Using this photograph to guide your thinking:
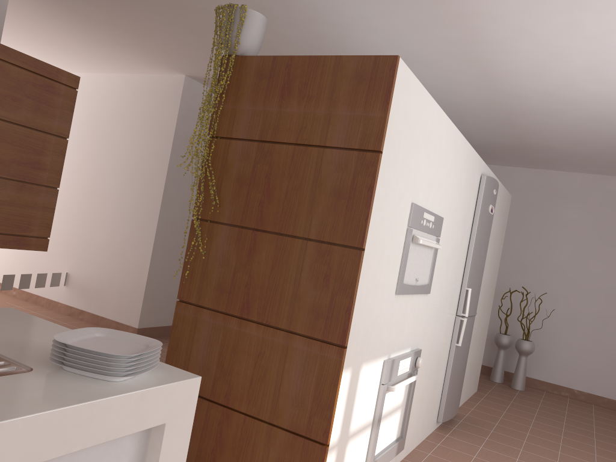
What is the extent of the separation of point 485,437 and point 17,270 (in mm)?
4988

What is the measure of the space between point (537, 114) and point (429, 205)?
1.94 metres

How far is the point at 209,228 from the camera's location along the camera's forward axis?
2.51m

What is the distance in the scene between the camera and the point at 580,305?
594 centimetres

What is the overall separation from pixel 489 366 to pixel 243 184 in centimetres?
492

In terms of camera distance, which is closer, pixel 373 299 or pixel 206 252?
pixel 373 299

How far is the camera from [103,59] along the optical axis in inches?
196

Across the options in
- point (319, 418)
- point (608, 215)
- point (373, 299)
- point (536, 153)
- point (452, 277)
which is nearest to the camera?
point (319, 418)

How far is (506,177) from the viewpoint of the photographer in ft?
21.1

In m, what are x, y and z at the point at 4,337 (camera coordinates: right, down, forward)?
(-0.81, 0.28, 1.42)

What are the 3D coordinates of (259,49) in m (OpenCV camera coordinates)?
(-0.24, -0.89, 2.60)

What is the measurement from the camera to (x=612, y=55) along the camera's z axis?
2939 millimetres

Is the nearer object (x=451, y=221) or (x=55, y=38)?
(x=451, y=221)

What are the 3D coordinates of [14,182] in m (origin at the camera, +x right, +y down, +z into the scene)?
(-1.83, -0.30, 3.32)

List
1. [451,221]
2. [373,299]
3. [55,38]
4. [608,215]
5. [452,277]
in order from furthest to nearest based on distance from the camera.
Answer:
[608,215] → [55,38] → [452,277] → [451,221] → [373,299]

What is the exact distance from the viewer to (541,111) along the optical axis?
413cm

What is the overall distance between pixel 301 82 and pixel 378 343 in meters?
1.25

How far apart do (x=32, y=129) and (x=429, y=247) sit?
257 centimetres

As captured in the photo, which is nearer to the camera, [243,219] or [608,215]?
[243,219]

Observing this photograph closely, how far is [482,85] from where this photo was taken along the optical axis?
3.78 meters

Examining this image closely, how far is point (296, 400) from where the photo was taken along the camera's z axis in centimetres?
222

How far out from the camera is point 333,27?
3.26 meters

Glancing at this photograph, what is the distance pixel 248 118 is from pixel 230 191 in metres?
0.35
